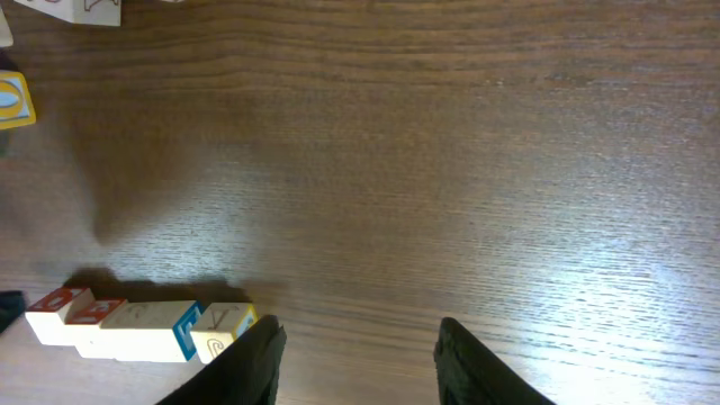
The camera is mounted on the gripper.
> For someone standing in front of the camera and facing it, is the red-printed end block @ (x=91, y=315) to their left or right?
right
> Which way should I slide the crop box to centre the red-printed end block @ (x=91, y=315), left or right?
left
